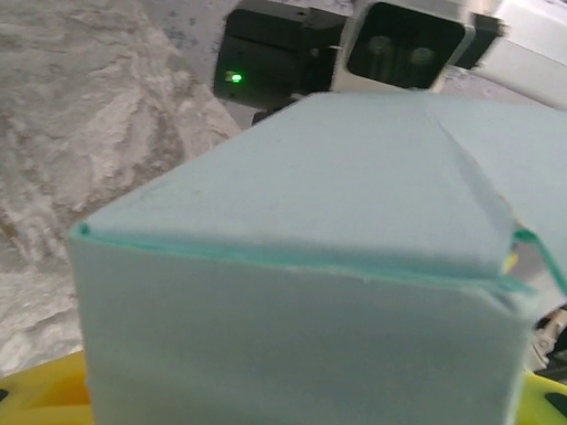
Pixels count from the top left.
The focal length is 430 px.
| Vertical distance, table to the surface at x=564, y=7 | 35.5 centimetres |
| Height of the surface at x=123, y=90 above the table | 0.0 centimetres |
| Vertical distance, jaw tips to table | 23.0 centimetres |
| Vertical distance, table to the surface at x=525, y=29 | 32.9 centimetres |
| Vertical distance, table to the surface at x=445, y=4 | 29.7 centimetres |
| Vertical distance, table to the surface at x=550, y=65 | 33.4 centimetres |
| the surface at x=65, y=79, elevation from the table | 0.0 centimetres |
